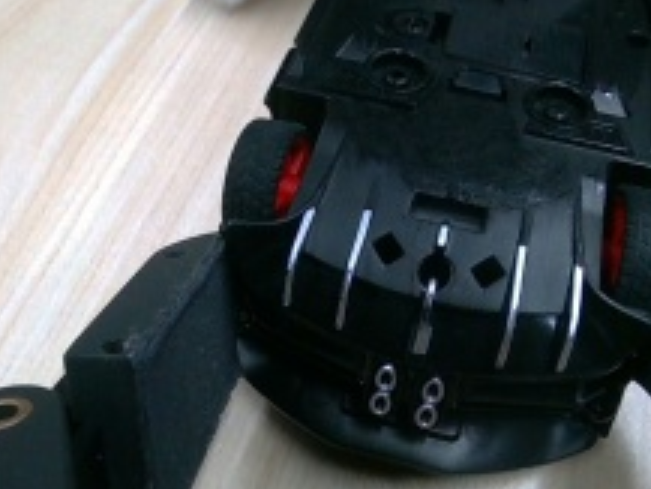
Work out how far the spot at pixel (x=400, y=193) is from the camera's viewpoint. About 8.4 cm.
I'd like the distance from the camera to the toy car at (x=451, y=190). Around 8.4 cm.
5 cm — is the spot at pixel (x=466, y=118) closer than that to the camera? No
